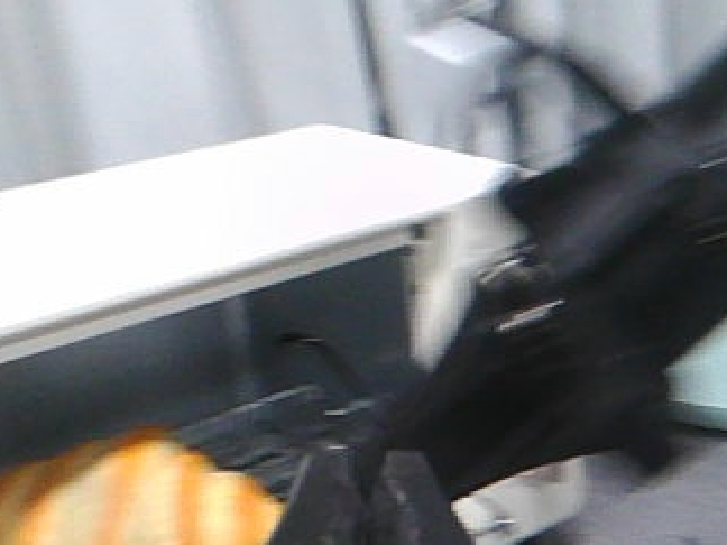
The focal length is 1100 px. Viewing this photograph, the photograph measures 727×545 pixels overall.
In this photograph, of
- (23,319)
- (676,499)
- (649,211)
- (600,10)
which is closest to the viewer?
(649,211)

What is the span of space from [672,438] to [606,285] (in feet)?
0.138

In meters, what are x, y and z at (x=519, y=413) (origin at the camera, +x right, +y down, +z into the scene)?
(0.041, 0.037, 0.296)

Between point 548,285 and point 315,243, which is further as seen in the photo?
point 315,243

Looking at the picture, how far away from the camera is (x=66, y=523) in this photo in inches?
16.85

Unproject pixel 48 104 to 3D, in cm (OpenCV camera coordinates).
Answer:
(-18.8, -10.1, 65.8)

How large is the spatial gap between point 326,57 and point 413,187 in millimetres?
294

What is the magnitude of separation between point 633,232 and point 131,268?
0.212 metres

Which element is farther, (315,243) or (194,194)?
(194,194)

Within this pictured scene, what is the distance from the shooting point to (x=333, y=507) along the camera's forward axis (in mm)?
98

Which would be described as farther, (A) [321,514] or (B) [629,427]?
(B) [629,427]

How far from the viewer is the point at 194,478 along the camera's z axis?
0.437 metres

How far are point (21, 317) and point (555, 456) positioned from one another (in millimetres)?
188

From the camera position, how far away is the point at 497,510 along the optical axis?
510mm

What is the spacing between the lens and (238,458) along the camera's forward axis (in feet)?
2.009

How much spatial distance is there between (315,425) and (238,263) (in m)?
0.222

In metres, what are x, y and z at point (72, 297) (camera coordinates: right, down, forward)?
(-0.102, 0.009, 0.390)

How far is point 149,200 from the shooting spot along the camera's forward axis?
518 millimetres

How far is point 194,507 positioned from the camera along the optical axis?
1.389 ft

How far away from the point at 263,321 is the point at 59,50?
202mm

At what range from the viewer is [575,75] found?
0.287m

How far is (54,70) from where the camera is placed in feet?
2.149

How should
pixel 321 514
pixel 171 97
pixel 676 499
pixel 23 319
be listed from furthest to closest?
pixel 171 97
pixel 676 499
pixel 23 319
pixel 321 514
